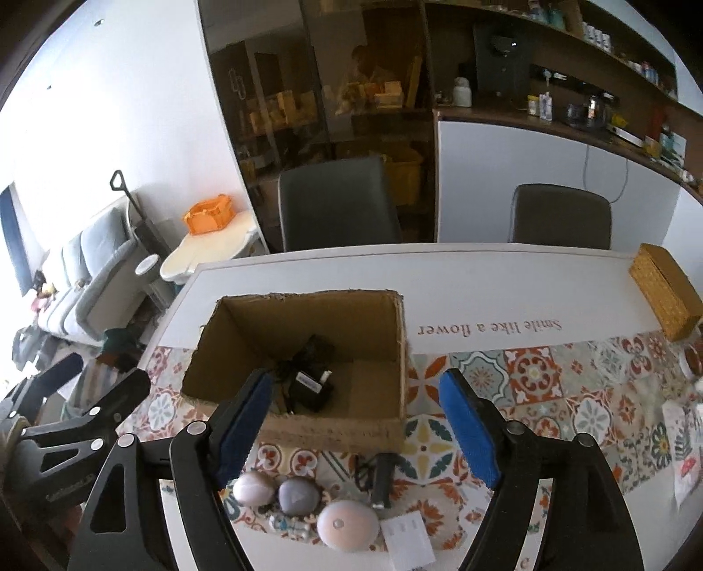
[request] Is the distance from the camera to the surface at (146, 196) greater than the distance to the surface at (310, 405)? Write 1 for yes and 0 for no.
[reply] 1
[request] Along the viewing direction, how far away is the surface at (279, 304) in centimeters?
[reply] 32.0 cm
[request] quick q: the surface at (250, 421) under 12 cm from the cam? Write 1 for yes and 0 for no.
[reply] 1
[request] quick q: the surface at (425, 400) under 30 cm from the cam? Write 1 for yes and 0 for no.
[reply] 0
[request] The surface at (261, 499) or the surface at (401, 158): which one is nearer the camera?
[reply] the surface at (261, 499)
[request] For the log: distance between the surface at (401, 158) and the surface at (279, 304) in centimeters?
[reply] 100.1 cm
